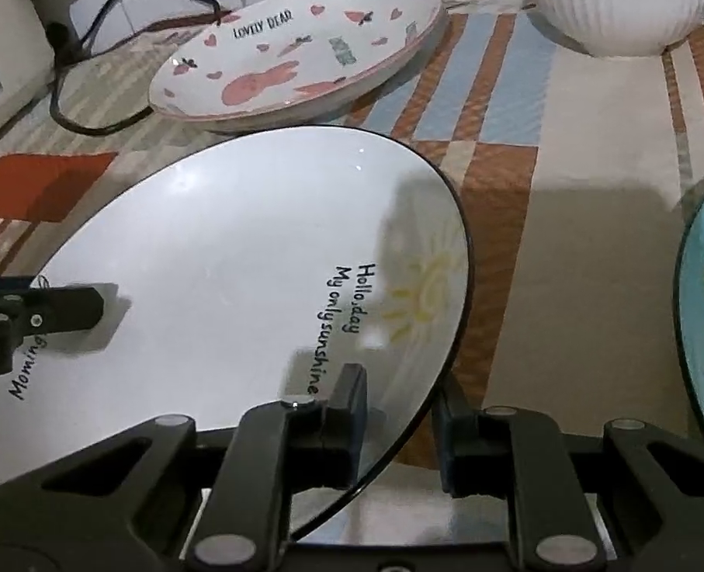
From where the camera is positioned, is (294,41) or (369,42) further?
(294,41)

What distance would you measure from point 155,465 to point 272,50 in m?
0.376

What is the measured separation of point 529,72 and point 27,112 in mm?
477

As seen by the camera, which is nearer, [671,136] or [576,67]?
[671,136]

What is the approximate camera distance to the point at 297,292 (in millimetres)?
211

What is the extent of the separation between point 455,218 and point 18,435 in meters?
0.169

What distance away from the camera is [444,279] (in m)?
0.172

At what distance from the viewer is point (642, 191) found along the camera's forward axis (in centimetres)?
21.5

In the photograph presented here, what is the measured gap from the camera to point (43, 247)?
1.047 feet

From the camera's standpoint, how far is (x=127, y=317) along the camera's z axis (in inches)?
9.09

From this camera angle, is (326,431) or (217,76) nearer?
(326,431)

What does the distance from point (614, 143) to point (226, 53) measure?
0.948 ft

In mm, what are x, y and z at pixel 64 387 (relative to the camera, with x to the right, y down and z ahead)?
(-114, 41, 207)

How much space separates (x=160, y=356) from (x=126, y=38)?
482 millimetres

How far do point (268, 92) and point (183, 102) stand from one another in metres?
0.058

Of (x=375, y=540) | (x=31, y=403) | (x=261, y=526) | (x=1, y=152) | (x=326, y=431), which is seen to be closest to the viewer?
(x=261, y=526)

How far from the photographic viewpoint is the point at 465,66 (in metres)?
0.318

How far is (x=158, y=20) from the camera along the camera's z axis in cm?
52.8

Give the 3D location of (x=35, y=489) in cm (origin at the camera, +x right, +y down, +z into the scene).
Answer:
(-4.4, 2.8, 6.8)

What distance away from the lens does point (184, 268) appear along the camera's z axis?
0.771ft

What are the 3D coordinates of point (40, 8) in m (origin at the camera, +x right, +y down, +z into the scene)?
(-0.378, -0.321, 0.558)

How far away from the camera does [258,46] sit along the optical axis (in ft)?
1.326

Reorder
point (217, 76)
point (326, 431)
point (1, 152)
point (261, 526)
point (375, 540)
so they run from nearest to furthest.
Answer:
point (261, 526), point (326, 431), point (375, 540), point (217, 76), point (1, 152)
